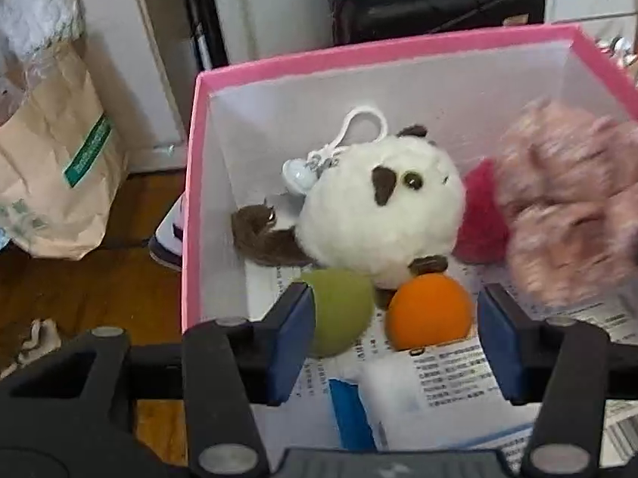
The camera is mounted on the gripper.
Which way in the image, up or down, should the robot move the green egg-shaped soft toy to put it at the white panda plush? up
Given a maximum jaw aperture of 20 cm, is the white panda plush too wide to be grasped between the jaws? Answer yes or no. No.
